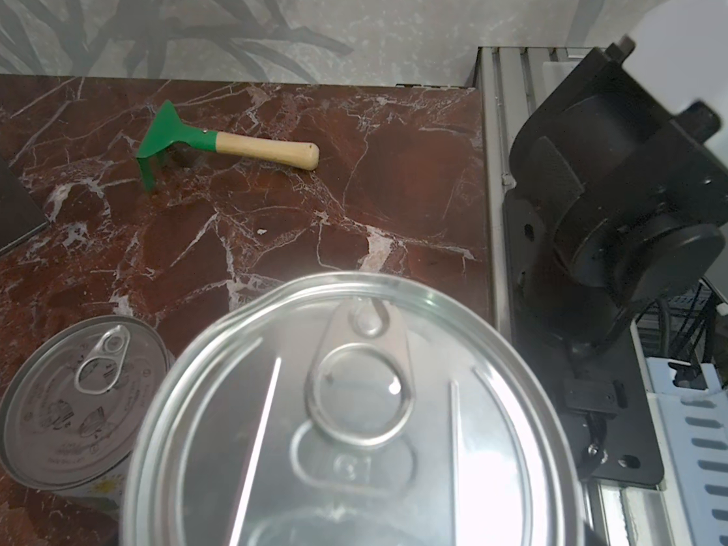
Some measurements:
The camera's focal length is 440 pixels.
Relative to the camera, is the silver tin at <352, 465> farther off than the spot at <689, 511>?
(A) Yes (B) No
(B)
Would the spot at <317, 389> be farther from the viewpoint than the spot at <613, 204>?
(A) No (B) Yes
(A)
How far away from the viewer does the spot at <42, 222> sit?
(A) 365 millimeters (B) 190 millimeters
(A)
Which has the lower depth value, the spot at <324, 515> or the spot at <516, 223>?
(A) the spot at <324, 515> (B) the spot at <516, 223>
(A)
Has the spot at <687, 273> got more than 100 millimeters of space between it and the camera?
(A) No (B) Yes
(B)
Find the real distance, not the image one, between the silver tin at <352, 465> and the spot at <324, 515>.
9 millimeters
